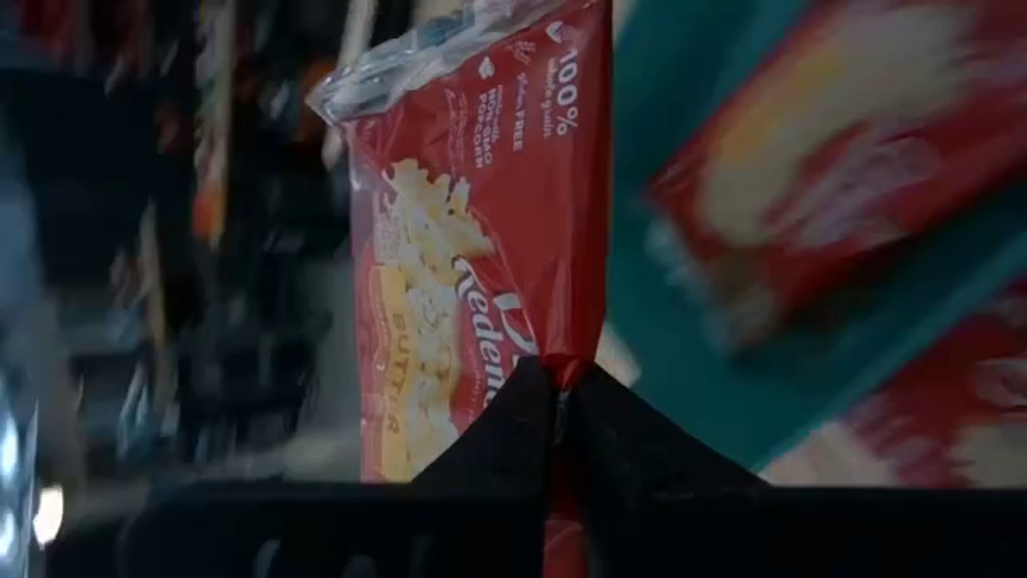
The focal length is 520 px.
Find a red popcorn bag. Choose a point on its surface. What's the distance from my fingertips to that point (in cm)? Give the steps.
Where the fingertips would meet: at (565, 384), depth ~ 11.0 cm
Red popcorn bag: at (868, 134), depth ~ 18.5 cm
Ahead = object depth - fingertip depth = 18.5 - 11.0 = 7.5 cm
Right of the fingertips ~ 11.7 cm
Down from the fingertips ~ -7.7 cm
Distance = sqrt(ahead**2 + right**2 + down**2) = sqrt(7.5**2 + 11.7**2 + (-7.7)**2) = 15.9 cm
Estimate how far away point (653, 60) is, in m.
0.263
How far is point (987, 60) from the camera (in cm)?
16.2
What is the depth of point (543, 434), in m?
0.072
